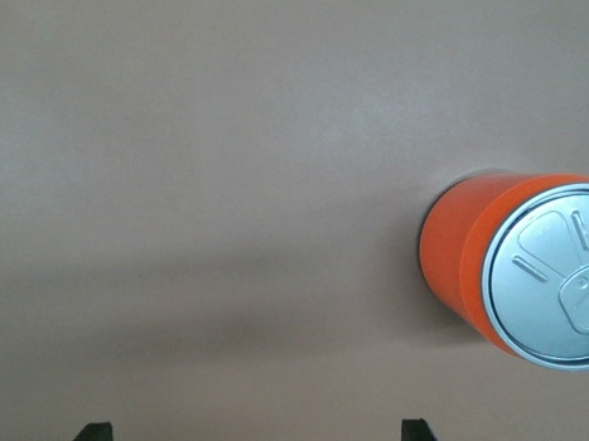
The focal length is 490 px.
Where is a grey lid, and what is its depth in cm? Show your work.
Position in the image: (580, 280)
Opposite edges: (579, 184), (579, 368)
Size in the image = 368 - 184 = 184 px
Physical size ≈ 16.3 cm
Distance = focal length · physical size / size in the image = 490 · 16.3 / 184 = 43.4 cm
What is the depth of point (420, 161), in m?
0.606
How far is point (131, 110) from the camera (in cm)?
60.5
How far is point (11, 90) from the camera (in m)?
0.604
